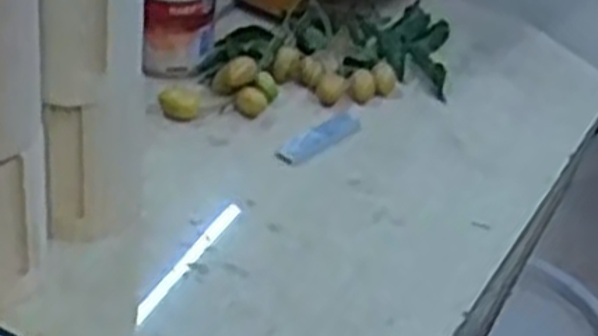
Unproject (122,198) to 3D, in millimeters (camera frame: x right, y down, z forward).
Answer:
(-111, 19, 653)

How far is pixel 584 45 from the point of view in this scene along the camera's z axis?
36.63 inches

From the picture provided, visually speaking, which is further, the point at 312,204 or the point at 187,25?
the point at 187,25

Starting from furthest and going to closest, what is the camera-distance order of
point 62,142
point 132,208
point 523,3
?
point 523,3, point 132,208, point 62,142

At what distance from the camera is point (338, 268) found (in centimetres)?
64.9

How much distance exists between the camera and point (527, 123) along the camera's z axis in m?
0.815

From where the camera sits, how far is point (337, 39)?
85.7 centimetres

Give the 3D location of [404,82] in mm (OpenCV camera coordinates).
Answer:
(84, -68, 840)

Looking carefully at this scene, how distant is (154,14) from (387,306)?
31.2 centimetres

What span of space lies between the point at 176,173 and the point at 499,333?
1.825 ft

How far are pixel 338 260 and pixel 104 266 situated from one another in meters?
0.146

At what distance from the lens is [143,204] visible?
2.189ft

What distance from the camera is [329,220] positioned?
68.1 centimetres

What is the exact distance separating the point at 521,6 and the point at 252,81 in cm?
34.4

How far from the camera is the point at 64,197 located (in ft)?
2.027

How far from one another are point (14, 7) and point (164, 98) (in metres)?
0.265

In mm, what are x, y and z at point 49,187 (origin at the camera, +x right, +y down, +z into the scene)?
(-145, 11, 601)

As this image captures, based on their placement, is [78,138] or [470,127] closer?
[78,138]

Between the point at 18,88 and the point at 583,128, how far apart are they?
0.465 m

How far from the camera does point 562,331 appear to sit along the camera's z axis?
112.6 centimetres

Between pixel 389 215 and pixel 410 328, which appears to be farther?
pixel 389 215

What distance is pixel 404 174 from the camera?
72.8 centimetres

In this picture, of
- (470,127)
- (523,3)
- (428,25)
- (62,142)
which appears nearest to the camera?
(62,142)
